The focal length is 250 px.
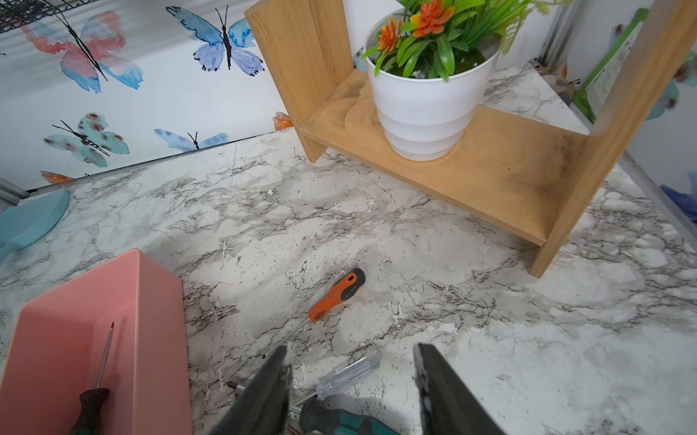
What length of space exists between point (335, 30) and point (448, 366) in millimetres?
424

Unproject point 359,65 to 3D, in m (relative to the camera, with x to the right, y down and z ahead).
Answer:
(0.019, -0.251, 0.449)

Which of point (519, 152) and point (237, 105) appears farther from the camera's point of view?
point (237, 105)

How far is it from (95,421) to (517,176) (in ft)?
1.803

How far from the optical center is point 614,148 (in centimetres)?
15.7

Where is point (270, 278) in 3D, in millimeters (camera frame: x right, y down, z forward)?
(-110, 81, 356)

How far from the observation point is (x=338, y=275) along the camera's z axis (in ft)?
1.119

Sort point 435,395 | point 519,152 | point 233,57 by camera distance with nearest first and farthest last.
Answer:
point 435,395
point 519,152
point 233,57

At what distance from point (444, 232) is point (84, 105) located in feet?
2.197

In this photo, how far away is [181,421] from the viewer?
274 millimetres

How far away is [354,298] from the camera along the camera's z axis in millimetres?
325

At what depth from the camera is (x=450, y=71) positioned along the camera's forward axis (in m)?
0.204

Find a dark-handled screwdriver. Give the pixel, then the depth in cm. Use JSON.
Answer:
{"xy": [88, 408], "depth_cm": 29.3}

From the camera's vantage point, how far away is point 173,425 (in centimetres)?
26.3

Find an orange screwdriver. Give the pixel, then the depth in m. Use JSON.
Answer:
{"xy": [336, 294], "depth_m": 0.309}

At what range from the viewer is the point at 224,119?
0.506m

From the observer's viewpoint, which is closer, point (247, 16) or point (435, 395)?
point (435, 395)

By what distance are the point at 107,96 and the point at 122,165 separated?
0.166 meters

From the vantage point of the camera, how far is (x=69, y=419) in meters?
0.296
